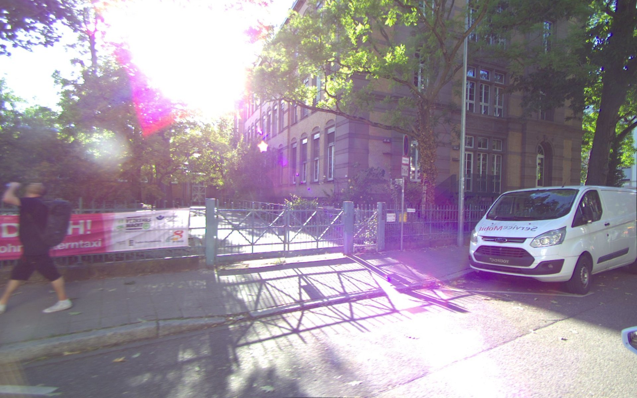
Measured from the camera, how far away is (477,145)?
69.4ft

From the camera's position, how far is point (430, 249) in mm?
9387

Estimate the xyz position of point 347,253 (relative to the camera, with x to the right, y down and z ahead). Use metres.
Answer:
(0.68, 1.30, 8.41)

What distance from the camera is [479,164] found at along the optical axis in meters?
23.4

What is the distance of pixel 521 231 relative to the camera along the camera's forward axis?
5933 millimetres

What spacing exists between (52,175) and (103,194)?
1.36m

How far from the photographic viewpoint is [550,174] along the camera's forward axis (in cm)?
2317

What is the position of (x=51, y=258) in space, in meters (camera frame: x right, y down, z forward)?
(-3.35, 0.68, 4.06)

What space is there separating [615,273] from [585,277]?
2126 millimetres

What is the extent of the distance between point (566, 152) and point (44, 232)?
1177 inches

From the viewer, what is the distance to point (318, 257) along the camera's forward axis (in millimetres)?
7864

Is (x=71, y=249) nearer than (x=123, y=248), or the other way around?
(x=71, y=249)

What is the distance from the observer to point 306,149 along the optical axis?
22385 millimetres

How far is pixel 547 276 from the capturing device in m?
5.67

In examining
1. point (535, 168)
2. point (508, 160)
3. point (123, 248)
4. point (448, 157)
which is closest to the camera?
point (123, 248)

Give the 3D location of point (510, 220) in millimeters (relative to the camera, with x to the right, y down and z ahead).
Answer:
(3693, 347, 6374)

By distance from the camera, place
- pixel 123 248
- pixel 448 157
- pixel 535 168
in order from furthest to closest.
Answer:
1. pixel 535 168
2. pixel 448 157
3. pixel 123 248

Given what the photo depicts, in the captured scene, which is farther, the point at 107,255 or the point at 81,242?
the point at 107,255

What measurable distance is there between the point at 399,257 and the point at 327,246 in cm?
181

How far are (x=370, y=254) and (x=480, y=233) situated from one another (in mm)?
2688

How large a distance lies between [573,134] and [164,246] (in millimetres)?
29233

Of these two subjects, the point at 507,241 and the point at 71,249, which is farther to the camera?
the point at 507,241

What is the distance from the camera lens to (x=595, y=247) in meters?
6.32
